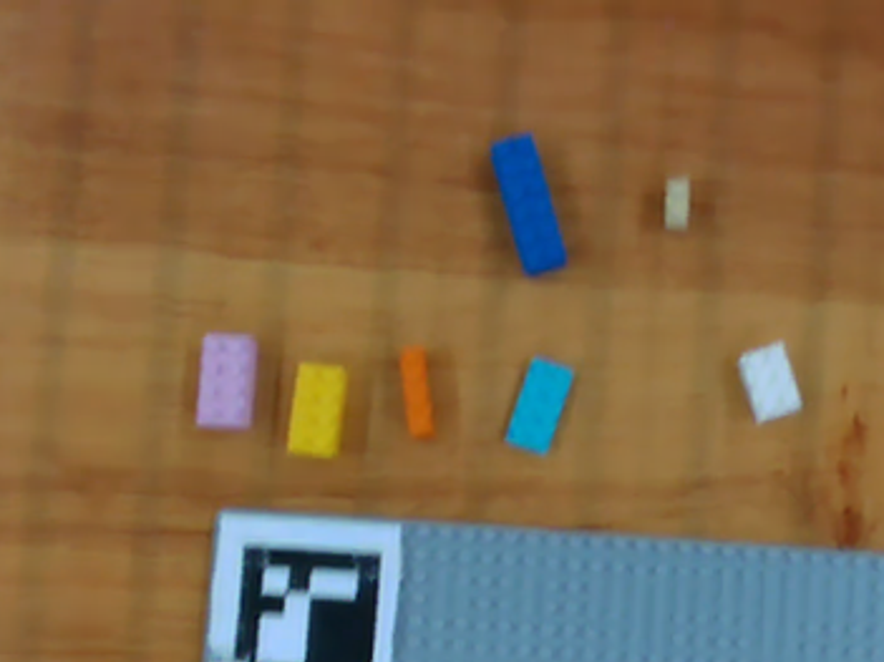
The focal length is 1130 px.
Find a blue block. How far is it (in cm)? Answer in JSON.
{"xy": [520, 169], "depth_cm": 41.3}
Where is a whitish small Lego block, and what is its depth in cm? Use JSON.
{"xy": [764, 363], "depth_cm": 41.4}
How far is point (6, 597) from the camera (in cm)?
41.8
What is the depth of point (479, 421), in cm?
42.1
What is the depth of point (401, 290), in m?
0.422
